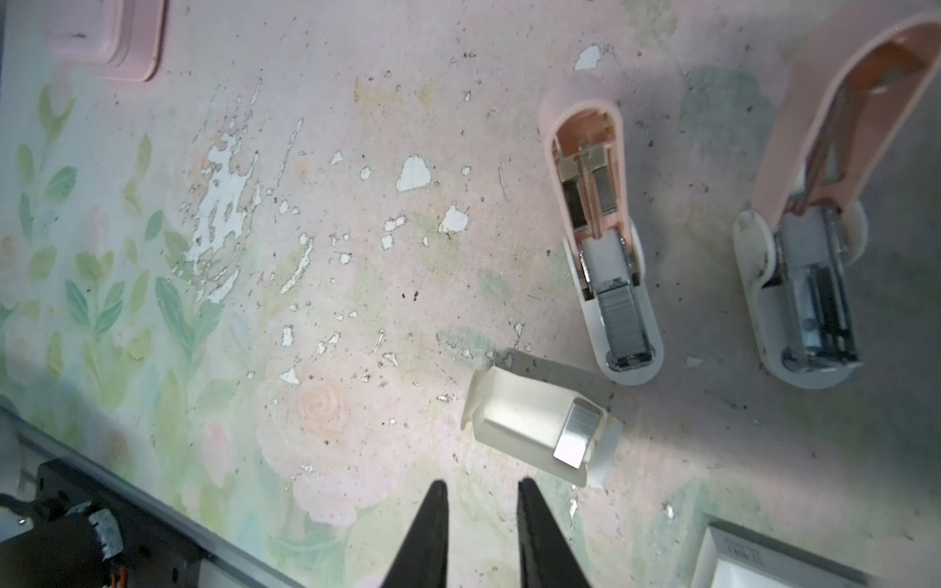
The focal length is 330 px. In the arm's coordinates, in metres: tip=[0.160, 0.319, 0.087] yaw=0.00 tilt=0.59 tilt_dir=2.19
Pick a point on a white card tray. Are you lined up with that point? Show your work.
White card tray: at (508, 407)
Going straight down, the gripper lands at: (529, 416)
Gap right in the image ≈ -0.011 m
Gap up in the image ≈ 0.003 m
Image right, in the arm's axes = (cos(yaw), sin(yaw)) = (cos(0.00), sin(0.00)) = (1.000, 0.000)
Image up, in the arm's axes = (-sin(yaw), cos(yaw)) = (0.000, 1.000)
Move = gap right × image right + gap up × image up = -0.011 × (1.000, 0.000) + 0.003 × (0.000, 1.000) = (-0.011, 0.003) m
New position = tip + move = (0.160, 0.319) + (-0.011, 0.003) = (0.149, 0.322) m
Length of the move = √((-0.011)² + 0.003²) = 0.011 m
Lined up (within 0.02 m)? 0.011 < 0.02, so yes
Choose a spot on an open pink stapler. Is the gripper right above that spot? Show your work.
Open pink stapler: at (610, 265)
Going straight down, the gripper lands at: (529, 416)
Gap right in the image ≈ 0.037 m
Gap up in the image ≈ 0.066 m
Image right, in the arm's axes = (cos(yaw), sin(yaw)) = (cos(0.00), sin(0.00)) = (1.000, 0.000)
Image up, in the arm's axes = (-sin(yaw), cos(yaw)) = (0.000, 1.000)
Move = gap right × image right + gap up × image up = 0.037 × (1.000, 0.000) + 0.066 × (0.000, 1.000) = (0.037, 0.066) m
New position = tip + move = (0.160, 0.319) + (0.037, 0.066) = (0.197, 0.385) m
Length of the move = √(0.037² + 0.066²) = 0.076 m
Lined up (within 0.02 m)? 0.076 ≥ 0.02, so no
